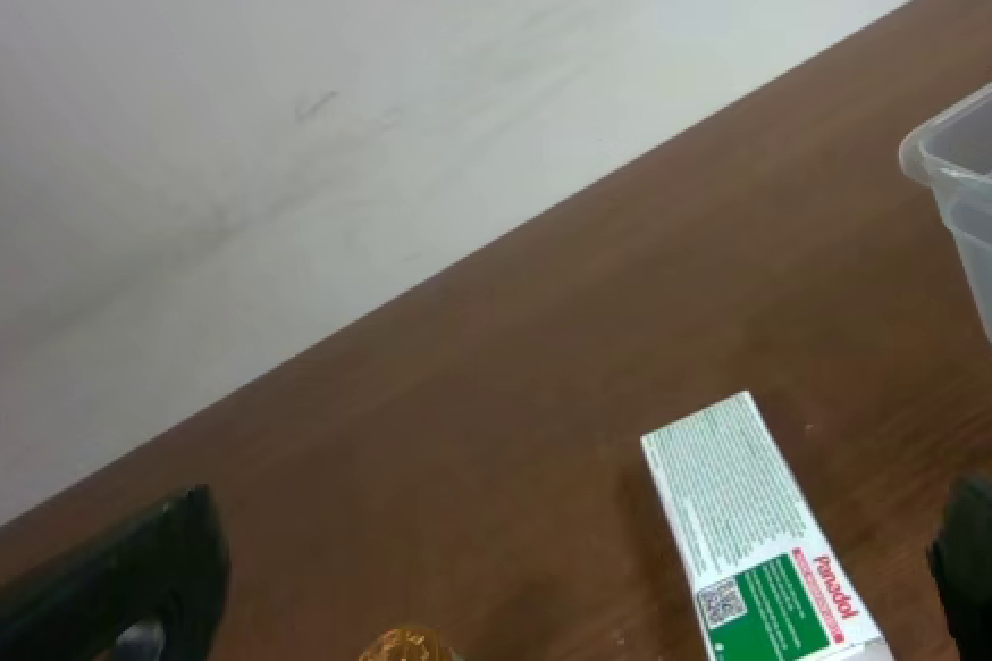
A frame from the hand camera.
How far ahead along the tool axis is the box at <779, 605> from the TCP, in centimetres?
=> 8.8 centimetres or so.
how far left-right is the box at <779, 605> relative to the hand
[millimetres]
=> It's 60 millimetres right.
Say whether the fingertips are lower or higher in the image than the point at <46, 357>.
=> The fingertips are lower in the image.
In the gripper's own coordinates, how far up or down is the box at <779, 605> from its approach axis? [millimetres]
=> It's 126 millimetres down.
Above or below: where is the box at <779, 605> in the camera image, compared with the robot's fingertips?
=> The box at <779, 605> appears below the robot's fingertips in the camera image.
